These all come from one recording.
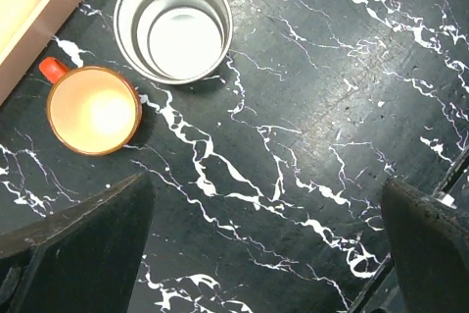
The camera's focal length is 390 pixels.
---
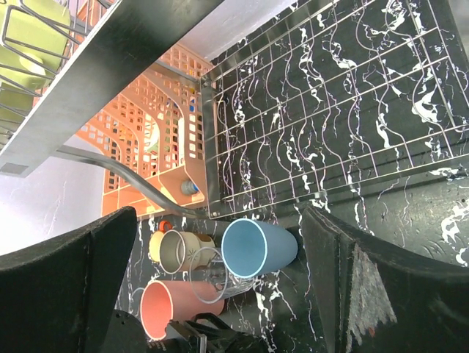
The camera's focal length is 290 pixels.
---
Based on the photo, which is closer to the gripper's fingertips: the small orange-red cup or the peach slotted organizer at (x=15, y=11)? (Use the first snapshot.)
small orange-red cup
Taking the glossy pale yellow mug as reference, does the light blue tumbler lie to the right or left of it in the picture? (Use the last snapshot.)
right
